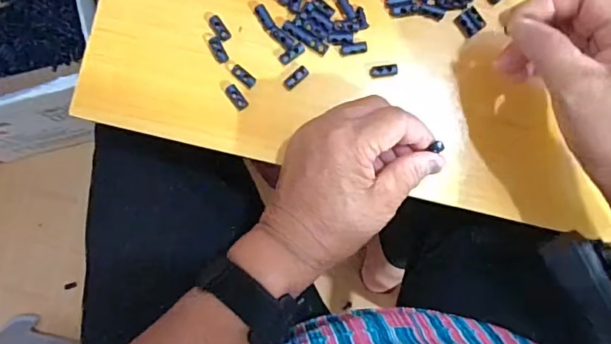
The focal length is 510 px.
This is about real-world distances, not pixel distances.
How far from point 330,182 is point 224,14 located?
0.16m

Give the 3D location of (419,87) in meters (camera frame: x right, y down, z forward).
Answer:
(0.083, -0.062, 0.373)

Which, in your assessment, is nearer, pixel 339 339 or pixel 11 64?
pixel 339 339

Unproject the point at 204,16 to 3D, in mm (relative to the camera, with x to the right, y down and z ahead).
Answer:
(-74, -113, 371)

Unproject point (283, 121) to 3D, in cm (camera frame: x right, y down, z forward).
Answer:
(-1.6, -3.6, 37.0)

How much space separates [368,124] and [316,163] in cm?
4.0

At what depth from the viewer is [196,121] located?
36.5 centimetres

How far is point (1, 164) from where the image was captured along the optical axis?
82.2 cm

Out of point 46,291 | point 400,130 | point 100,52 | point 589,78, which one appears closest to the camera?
point 589,78

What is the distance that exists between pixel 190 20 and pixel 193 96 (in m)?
0.06

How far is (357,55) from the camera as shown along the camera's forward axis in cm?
36.8

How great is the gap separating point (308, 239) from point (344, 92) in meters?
0.12

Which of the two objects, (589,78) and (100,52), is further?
(100,52)

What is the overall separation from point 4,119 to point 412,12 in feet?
1.81

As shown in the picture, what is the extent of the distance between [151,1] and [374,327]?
27.6 centimetres

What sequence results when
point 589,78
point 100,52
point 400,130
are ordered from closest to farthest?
1. point 589,78
2. point 400,130
3. point 100,52

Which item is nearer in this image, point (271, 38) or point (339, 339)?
point (339, 339)

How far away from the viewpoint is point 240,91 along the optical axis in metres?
0.36

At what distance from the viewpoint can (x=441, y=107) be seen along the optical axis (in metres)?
0.38

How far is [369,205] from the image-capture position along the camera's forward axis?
1.026ft

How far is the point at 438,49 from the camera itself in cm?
37.4

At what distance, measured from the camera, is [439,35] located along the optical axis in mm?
374

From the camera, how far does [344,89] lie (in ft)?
1.22
